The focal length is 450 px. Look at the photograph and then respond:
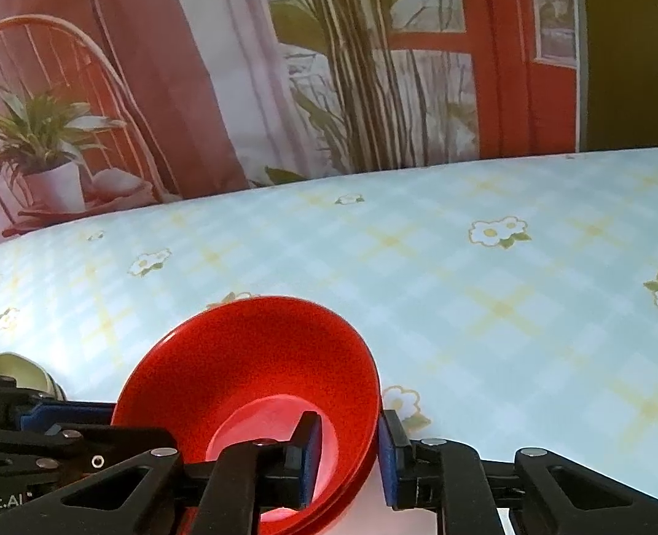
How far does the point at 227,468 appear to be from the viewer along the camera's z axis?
0.266 ft

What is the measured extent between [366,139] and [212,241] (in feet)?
0.668

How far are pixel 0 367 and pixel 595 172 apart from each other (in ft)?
1.732

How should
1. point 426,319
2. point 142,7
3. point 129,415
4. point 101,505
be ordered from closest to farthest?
point 101,505
point 129,415
point 426,319
point 142,7

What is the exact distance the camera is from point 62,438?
0.134 meters

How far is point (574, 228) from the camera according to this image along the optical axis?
0.307 meters

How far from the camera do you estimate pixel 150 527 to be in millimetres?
60

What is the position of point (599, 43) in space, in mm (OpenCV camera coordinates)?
(255, -224, 349)

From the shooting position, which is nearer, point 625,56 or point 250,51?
point 625,56

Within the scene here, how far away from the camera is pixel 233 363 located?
0.197 m

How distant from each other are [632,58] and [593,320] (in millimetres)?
308

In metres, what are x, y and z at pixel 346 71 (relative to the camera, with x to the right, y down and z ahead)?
(0.017, -0.201, 0.441)

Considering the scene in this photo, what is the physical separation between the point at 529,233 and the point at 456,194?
0.274 ft

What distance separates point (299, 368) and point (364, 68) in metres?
0.350

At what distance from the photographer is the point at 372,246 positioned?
13.75 inches

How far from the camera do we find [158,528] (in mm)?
63

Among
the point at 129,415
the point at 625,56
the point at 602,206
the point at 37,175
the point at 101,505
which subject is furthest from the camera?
the point at 37,175

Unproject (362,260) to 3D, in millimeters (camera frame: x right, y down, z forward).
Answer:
(25, -5, 338)

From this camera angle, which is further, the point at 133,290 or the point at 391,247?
the point at 133,290

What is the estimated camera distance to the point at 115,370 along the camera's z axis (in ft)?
1.037

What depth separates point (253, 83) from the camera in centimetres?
47.7

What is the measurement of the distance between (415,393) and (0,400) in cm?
20.7

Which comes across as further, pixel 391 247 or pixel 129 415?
pixel 391 247
